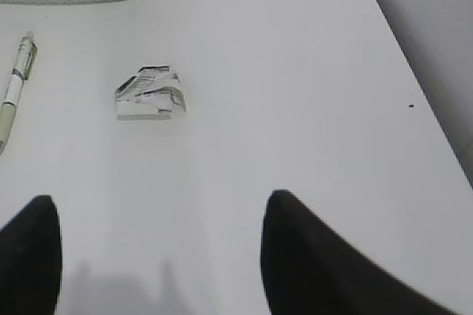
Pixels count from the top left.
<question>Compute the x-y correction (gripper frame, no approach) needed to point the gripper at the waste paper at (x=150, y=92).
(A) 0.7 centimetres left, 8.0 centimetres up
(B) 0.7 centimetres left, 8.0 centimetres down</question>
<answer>B</answer>
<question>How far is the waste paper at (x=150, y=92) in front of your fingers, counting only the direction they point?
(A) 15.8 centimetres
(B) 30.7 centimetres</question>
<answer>B</answer>
